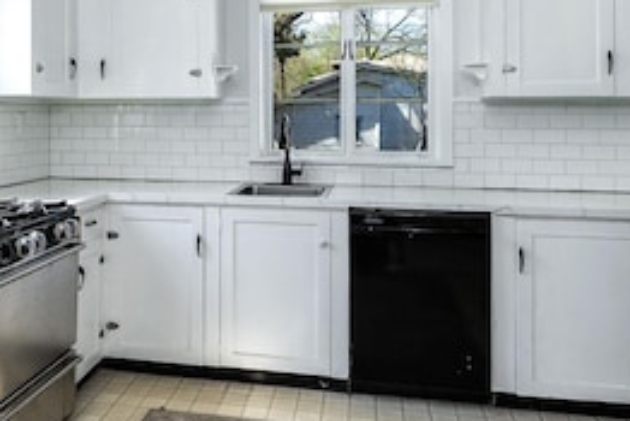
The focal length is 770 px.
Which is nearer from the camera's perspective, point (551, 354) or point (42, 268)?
point (42, 268)

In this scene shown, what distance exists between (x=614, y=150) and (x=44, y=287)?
9.27 feet

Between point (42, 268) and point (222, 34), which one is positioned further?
point (222, 34)

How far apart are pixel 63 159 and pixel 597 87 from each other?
2.74m

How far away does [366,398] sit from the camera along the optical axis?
12.1 ft

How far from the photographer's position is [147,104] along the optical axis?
4.18m

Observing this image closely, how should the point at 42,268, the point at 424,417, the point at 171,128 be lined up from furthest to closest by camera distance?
the point at 171,128 > the point at 424,417 > the point at 42,268

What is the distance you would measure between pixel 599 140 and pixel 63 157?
9.18ft

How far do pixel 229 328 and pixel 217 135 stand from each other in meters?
1.10

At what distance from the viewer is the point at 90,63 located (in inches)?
151

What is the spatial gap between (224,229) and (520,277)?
4.27ft

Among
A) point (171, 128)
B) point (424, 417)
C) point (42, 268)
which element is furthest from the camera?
point (171, 128)

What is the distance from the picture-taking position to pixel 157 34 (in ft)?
12.6

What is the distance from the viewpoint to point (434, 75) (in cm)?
412

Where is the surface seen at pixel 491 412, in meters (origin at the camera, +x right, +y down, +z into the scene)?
(0.72, 0.86, 3.63)

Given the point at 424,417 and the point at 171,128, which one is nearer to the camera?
the point at 424,417

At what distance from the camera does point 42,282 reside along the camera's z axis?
267 centimetres

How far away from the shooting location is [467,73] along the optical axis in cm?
406

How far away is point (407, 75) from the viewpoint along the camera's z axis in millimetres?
4149

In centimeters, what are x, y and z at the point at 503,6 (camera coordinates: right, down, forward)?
(84, -95, 371)

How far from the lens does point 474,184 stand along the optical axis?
4.14 m

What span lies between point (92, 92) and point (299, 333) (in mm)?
1597

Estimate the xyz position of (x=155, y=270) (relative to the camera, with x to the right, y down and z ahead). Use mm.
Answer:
(-781, 289, 3679)
